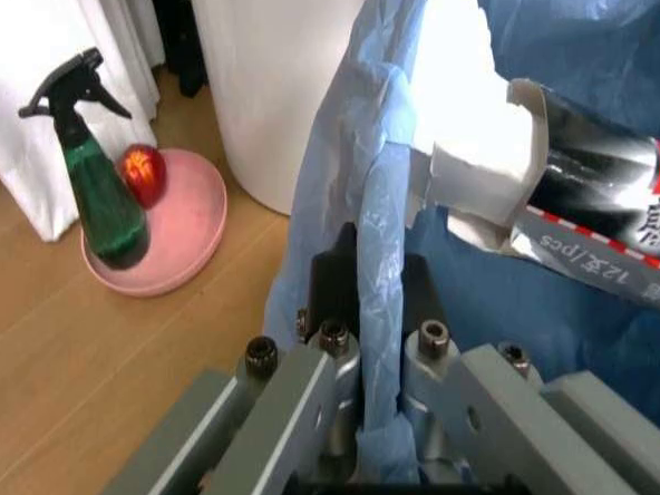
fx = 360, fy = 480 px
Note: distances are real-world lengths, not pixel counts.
Q: Can you measure the point at (47, 54) to the point at (207, 400)? Answer in a sentence.
A: The vector from the point at (47, 54) to the point at (207, 400) has a length of 52.8 cm.
Q: What's the distance to the point at (166, 175) from the camera position? Answer in a sentence.
A: In camera coordinates, the point at (166, 175) has a depth of 58.4 cm.
Q: Quick one: how much further out is the point at (174, 52) than the point at (18, 19)? Answer in a sentence.
A: Behind the point at (18, 19), at a greater camera distance, sits the point at (174, 52), by 32.0 cm.
Q: Let me know the depth of the point at (250, 307). Answer in a sentence.
A: Looking through the camera, the point at (250, 307) is about 51.9 cm away.
